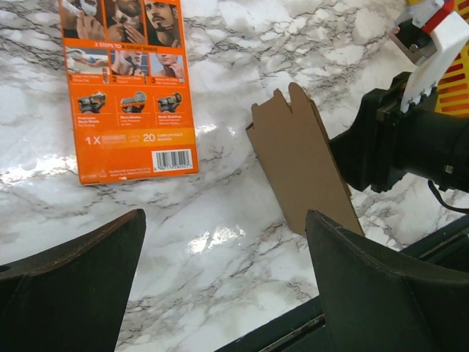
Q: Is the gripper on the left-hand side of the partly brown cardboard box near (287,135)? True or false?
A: True.
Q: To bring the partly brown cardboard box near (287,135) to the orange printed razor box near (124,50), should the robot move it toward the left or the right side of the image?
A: Left.
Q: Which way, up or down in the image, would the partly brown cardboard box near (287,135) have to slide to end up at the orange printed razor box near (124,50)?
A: Up.
